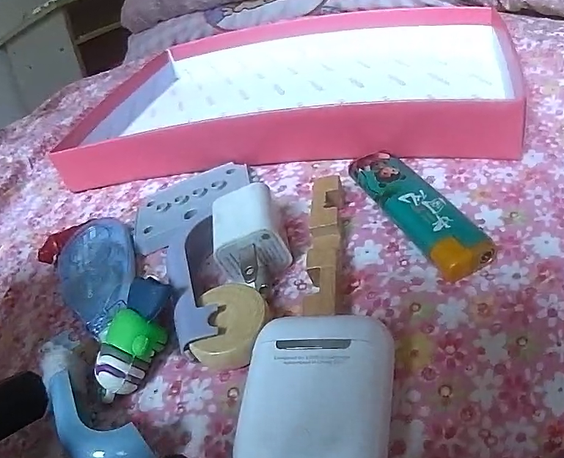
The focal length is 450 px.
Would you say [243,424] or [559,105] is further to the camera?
[559,105]

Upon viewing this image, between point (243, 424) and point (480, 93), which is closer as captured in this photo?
point (243, 424)

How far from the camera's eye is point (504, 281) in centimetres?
14.3

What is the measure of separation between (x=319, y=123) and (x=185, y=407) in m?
0.132

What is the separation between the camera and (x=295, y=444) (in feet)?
0.344

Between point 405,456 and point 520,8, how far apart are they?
0.755 meters

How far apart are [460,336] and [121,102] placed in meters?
0.314

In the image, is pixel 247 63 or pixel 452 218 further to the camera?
pixel 247 63

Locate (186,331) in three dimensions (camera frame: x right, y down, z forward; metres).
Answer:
(-0.033, 0.033, 0.148)

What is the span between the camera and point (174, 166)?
0.246 meters

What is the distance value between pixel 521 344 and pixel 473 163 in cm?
9.9

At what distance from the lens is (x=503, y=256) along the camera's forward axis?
15.1 centimetres

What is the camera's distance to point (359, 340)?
4.74 inches

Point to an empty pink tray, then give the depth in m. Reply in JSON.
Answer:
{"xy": [304, 146], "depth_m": 0.216}

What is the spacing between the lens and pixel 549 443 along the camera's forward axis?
3.83 inches

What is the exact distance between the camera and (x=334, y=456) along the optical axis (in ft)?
0.329

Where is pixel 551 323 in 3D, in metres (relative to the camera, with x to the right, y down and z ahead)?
(0.087, 0.028, 0.125)

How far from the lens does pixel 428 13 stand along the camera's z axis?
1.010 ft
